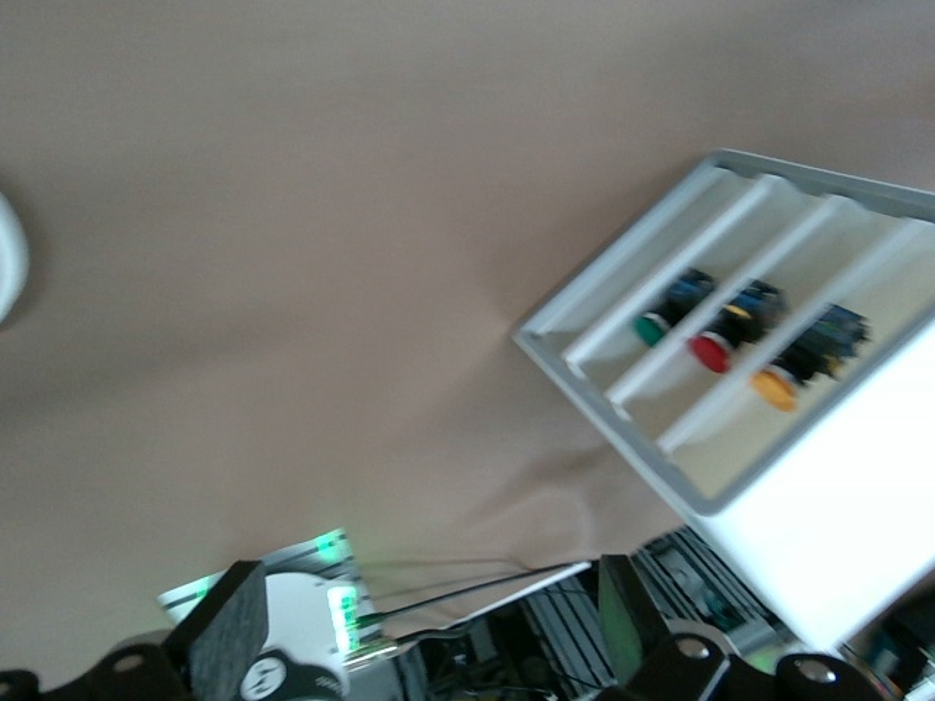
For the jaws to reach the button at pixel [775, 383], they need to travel 22.1 cm to the right, 2.4 cm up and 23.1 cm forward.
